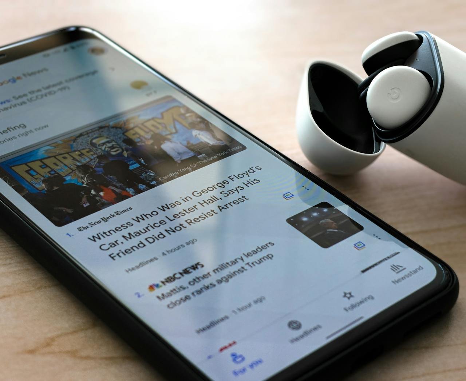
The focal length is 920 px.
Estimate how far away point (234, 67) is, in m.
0.352
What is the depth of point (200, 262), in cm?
24.6
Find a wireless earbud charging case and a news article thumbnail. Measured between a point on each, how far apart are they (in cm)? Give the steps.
Wireless earbud charging case: pixel (335, 120), depth ≈ 28.1 cm
News article thumbnail: pixel (324, 224), depth ≈ 25.7 cm
Difference in the image plane ≈ 3.2 cm
Depth difference = 28.1 - 25.7 = 2.4 cm
Straight-line distance = √(difference in the image plane² + depth difference²) = √(3.2² + 2.4²) = 4.0 cm
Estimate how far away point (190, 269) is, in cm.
24.4
